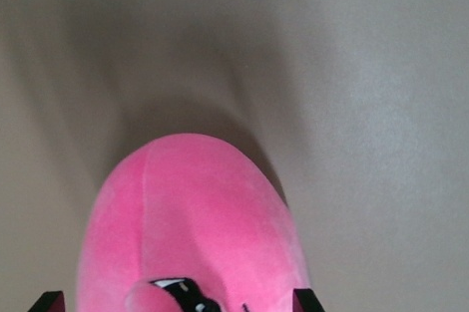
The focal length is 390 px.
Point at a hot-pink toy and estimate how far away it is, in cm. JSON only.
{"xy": [193, 266], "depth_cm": 18.4}
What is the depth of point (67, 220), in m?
0.361
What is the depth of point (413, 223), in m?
0.287
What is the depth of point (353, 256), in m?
0.304
